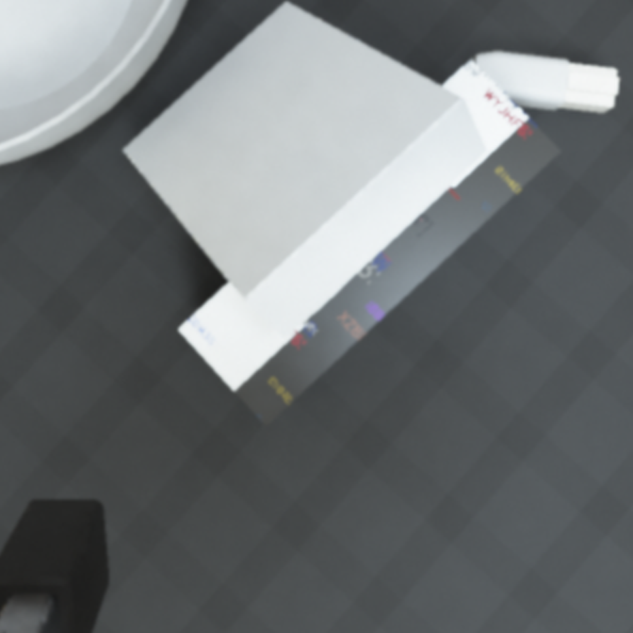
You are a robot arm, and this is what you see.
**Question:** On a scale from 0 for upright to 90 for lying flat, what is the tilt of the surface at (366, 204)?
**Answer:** Approximately 42 degrees.

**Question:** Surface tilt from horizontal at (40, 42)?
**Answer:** Approximately 0 degrees.

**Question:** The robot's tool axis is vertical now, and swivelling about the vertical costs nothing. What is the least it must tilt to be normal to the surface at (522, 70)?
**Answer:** Approximately 1 degree.

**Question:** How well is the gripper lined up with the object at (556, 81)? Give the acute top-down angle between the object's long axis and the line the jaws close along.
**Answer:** Approximately 7 degrees.

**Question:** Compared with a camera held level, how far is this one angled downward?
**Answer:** Approximately 89 degrees.

